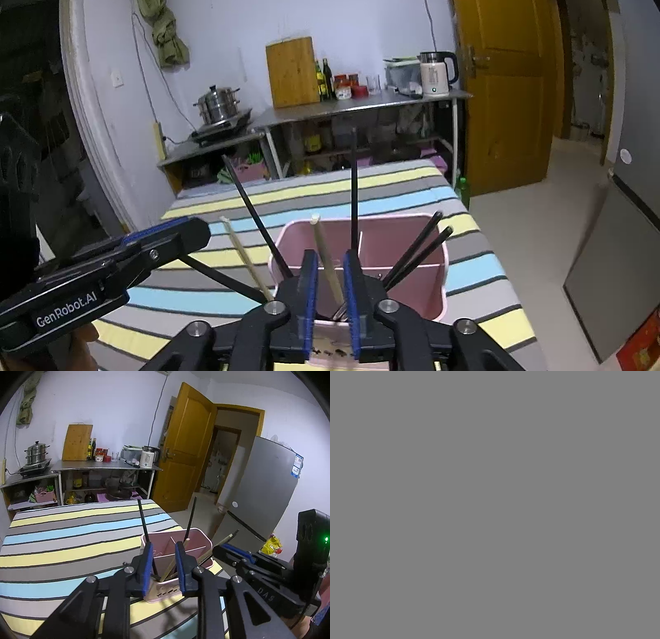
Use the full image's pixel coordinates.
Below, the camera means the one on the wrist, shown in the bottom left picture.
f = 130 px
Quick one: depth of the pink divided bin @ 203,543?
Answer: Roughly 0.281 m.
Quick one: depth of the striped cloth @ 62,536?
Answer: Roughly 0.314 m.
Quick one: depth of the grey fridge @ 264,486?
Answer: Roughly 0.753 m.
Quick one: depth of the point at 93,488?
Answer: Roughly 1.292 m.
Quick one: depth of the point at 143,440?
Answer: Roughly 1.480 m.
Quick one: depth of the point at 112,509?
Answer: Roughly 0.523 m.
